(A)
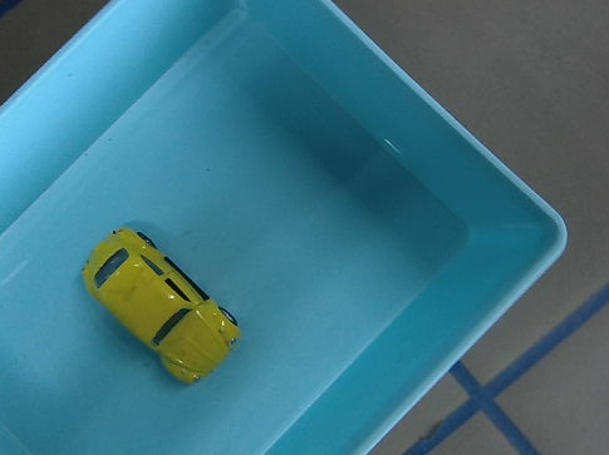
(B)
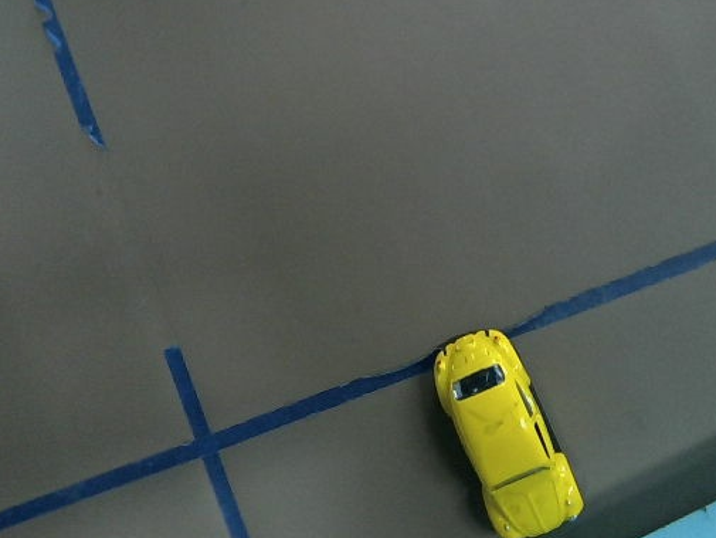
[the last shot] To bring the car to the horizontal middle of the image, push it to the left.
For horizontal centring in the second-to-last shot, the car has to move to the right.
